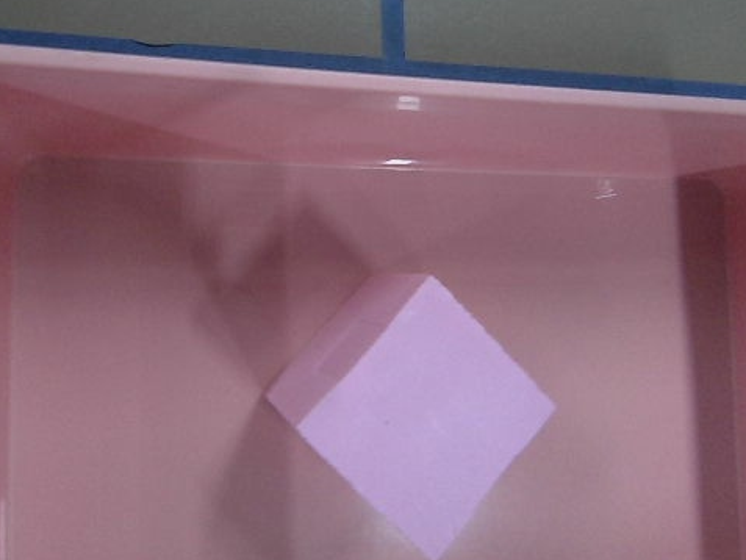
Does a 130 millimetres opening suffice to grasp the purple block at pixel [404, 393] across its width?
Yes

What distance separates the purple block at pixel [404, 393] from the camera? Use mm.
Approximately 227 millimetres

